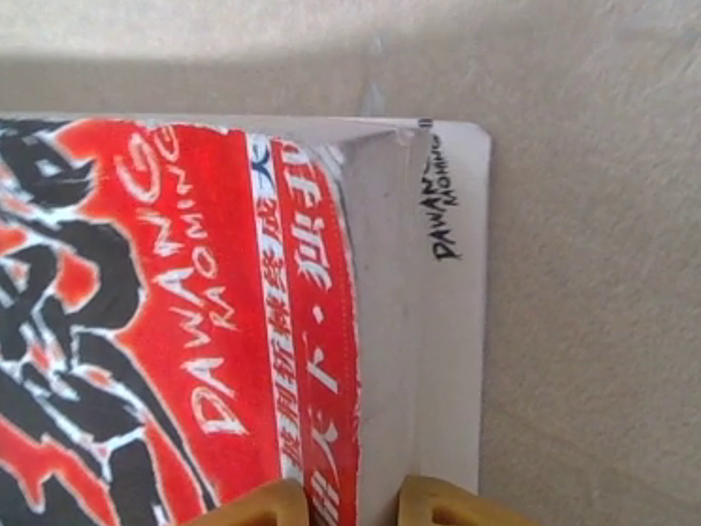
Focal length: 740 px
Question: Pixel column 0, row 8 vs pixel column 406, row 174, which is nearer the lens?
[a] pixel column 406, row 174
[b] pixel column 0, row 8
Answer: a

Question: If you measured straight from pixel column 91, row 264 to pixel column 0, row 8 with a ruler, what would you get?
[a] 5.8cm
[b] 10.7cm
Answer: a

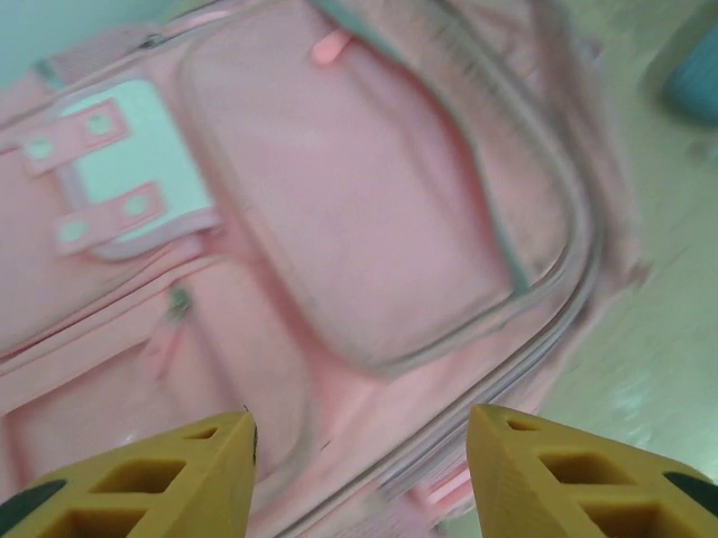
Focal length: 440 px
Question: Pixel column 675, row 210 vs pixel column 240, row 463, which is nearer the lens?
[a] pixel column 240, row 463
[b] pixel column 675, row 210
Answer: a

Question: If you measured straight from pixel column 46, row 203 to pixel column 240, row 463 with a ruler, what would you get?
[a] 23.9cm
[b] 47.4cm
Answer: a

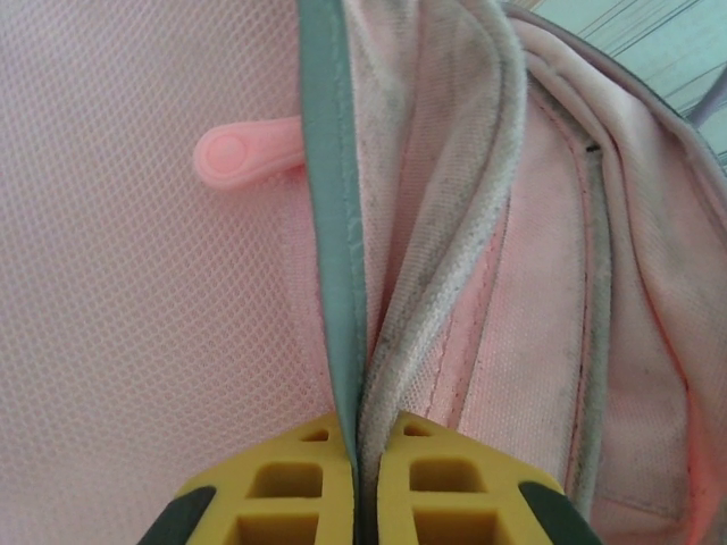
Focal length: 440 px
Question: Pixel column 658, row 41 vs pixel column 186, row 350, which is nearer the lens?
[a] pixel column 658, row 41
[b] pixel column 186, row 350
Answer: b

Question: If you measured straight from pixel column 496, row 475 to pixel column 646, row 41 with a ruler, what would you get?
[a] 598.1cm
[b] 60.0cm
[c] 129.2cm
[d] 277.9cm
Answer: b

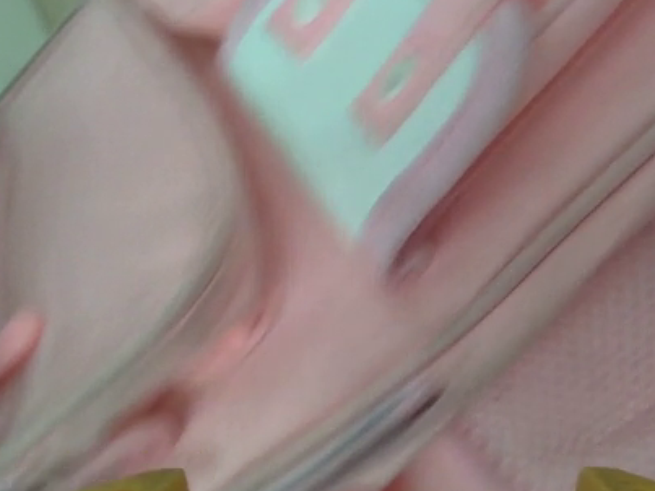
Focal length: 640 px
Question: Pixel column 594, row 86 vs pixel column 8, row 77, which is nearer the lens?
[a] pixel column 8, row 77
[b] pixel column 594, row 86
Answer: b

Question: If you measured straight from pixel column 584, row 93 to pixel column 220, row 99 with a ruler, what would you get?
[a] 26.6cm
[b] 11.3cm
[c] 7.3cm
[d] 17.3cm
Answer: b

